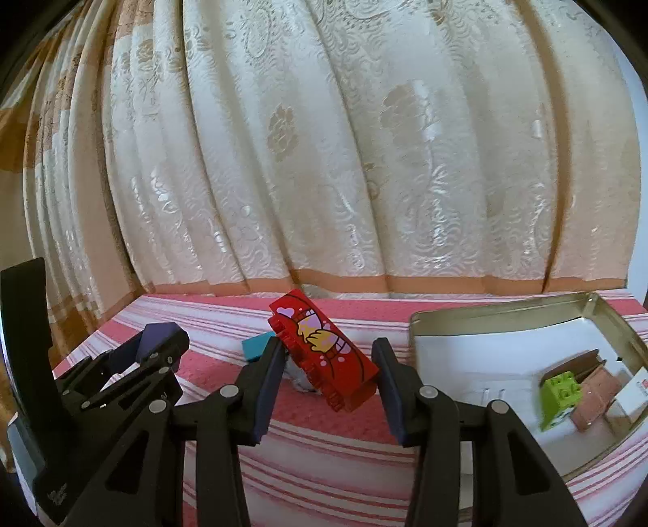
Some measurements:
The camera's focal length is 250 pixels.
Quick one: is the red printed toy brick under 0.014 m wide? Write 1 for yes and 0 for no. 0
